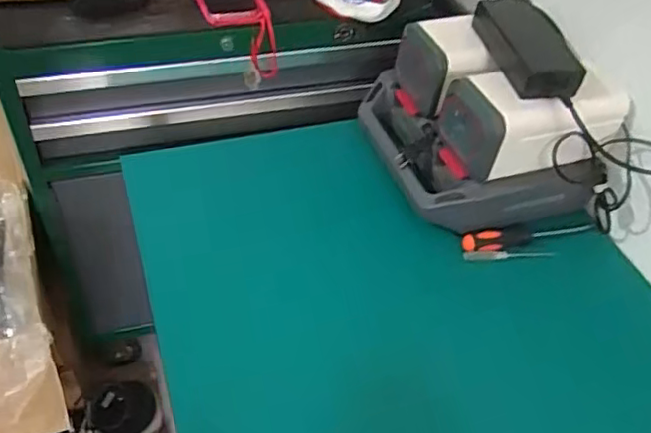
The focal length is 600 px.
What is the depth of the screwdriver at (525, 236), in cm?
77.5
